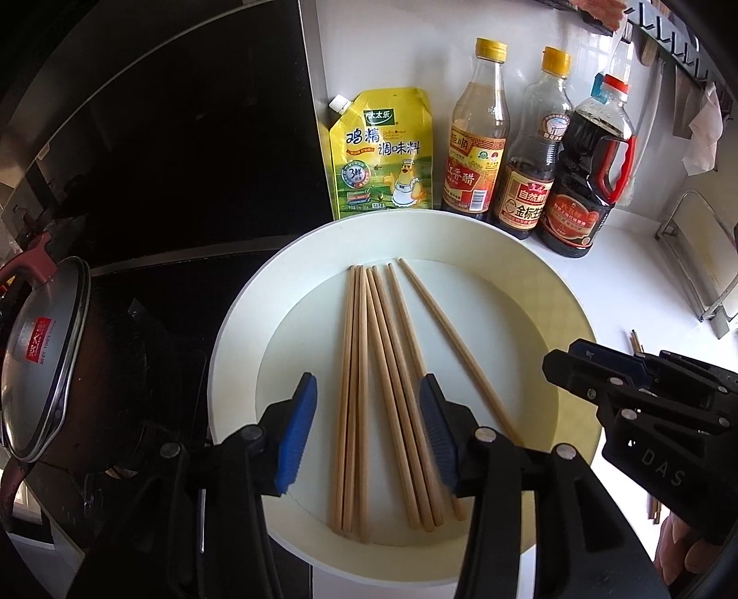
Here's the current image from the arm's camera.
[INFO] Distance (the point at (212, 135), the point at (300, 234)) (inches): 6.6
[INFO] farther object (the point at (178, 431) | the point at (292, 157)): point at (292, 157)
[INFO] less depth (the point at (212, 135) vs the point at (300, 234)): point at (212, 135)
